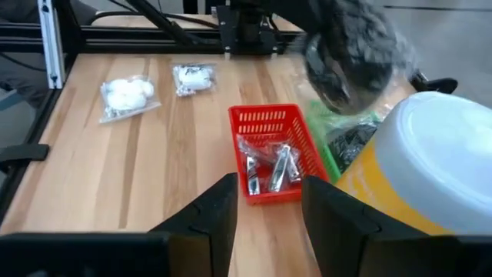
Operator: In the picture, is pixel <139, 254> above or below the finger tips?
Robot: below
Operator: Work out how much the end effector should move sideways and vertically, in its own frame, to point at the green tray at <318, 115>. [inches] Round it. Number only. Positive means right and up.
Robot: [4, -2]
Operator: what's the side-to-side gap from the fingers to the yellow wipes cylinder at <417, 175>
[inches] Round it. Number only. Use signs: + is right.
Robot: 4
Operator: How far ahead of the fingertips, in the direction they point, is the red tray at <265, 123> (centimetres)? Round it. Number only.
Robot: 30
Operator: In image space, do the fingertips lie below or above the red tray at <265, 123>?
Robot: below
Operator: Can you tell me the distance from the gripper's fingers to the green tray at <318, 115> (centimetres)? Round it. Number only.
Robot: 34
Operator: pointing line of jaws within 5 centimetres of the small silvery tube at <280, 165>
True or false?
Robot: false
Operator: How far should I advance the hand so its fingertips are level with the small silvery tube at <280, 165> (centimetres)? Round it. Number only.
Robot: 24
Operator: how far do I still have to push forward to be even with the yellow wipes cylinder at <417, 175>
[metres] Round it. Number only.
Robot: 0.04
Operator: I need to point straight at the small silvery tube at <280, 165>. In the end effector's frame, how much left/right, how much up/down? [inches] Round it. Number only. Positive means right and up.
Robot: [2, -4]
